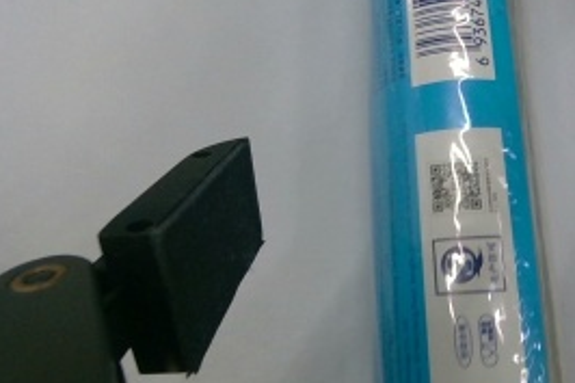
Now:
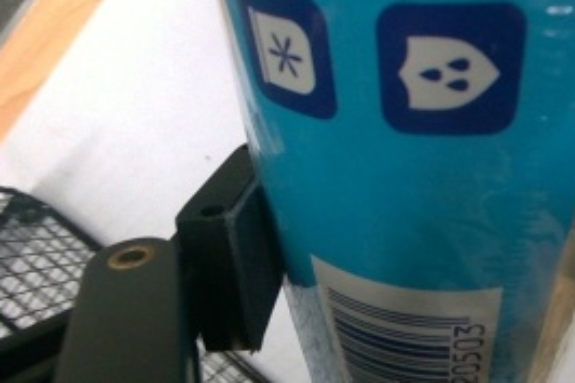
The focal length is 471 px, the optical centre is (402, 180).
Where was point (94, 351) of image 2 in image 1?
on the gripper
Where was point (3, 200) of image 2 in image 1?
out of view
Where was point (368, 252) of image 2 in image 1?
moved
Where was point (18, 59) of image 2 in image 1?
out of view
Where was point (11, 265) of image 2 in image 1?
out of view
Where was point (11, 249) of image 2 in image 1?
out of view
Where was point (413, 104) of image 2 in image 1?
moved
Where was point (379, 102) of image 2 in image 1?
moved
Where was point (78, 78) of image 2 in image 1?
out of view
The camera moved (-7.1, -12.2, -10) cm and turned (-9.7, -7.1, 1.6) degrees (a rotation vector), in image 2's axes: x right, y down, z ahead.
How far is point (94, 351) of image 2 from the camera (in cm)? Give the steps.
In image 1: it moves with the camera, so can't triangulate
Depth ~ 5.6 cm
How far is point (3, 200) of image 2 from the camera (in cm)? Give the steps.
In image 1: out of view, so can't triangulate
Depth ~ 31.6 cm
